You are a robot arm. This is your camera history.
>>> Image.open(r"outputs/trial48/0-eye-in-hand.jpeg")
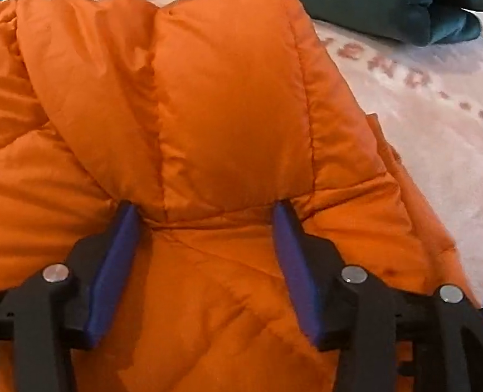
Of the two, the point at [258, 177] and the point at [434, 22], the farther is the point at [434, 22].
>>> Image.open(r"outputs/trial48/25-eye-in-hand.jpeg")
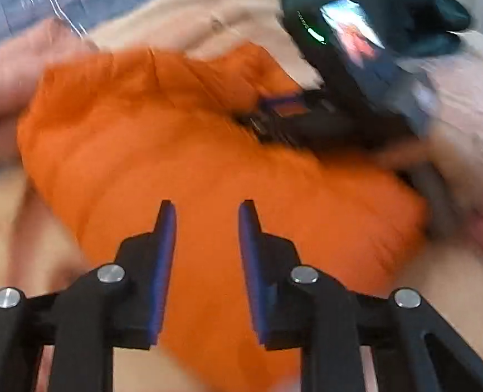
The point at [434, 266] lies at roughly 24.0 centimetres from the camera.
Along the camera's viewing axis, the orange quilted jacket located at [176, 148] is 23.7 centimetres out.
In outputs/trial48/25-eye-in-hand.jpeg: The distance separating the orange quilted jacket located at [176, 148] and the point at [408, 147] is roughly 15.8 centimetres.
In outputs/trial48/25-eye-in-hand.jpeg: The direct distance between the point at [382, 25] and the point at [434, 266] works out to 29.8 centimetres.
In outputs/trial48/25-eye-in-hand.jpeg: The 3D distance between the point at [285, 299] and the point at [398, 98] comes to 16.9 centimetres.
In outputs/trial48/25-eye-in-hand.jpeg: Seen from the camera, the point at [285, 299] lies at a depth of 7.8 centimetres.
